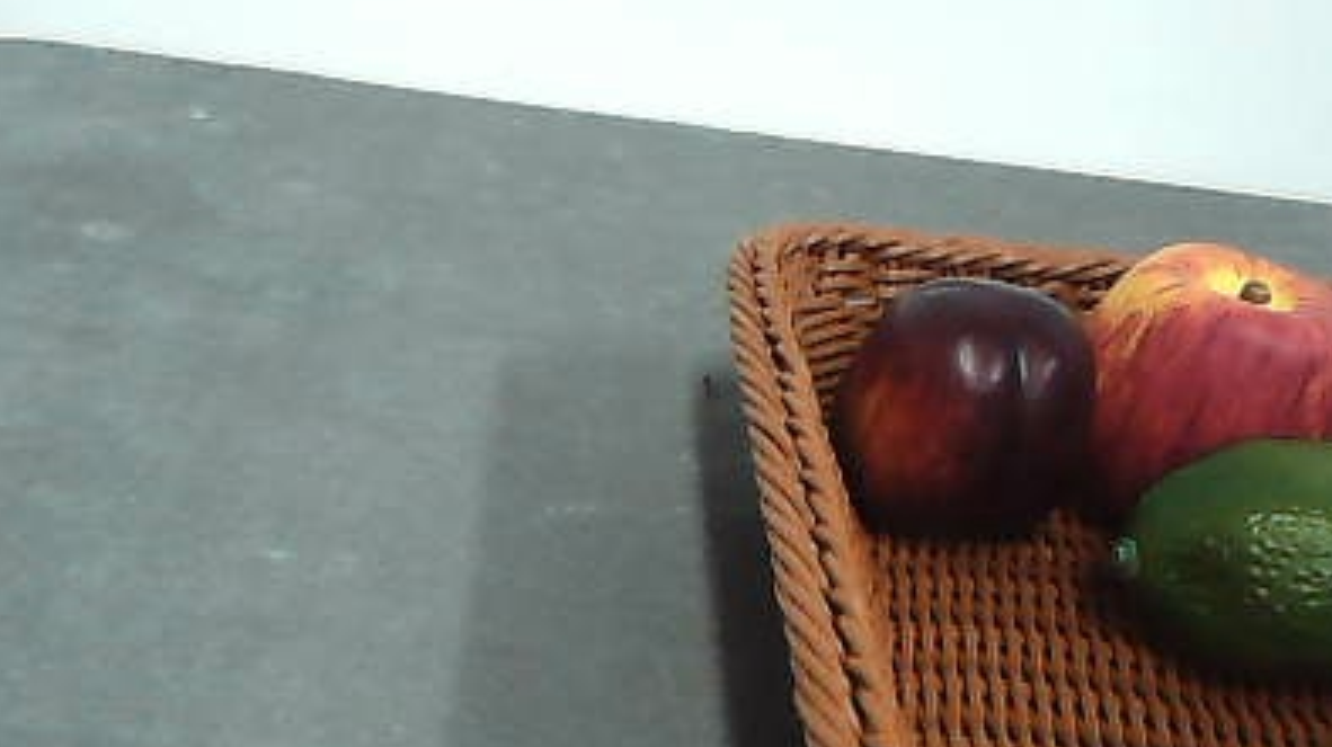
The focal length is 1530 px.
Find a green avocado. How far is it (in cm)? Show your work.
Pixel: (1316, 559)
Edges: (1300, 677), (1314, 440)
Size in pixels = sqrt((1314 - 1300)^2 + (677 - 440)^2) = 237 px
Real size ≈ 5.3 cm
Distance = focal length * real size / size in pixels = 1530 * 5.3 / 237 = 34.2 cm
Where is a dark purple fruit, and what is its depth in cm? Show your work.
Pixel: (961, 403)
Edges: (963, 278), (963, 535)
Size in pixels = 535 - 278 = 257 px
Real size ≈ 6.4 cm
Distance = focal length * real size / size in pixels = 1530 * 6.4 / 257 = 38.1 cm
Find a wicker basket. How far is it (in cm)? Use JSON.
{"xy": [853, 731], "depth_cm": 24.0}
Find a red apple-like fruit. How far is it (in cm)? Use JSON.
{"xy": [1225, 359], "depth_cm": 36.6}
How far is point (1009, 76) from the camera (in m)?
0.701
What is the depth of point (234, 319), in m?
0.483
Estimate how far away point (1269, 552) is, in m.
0.330
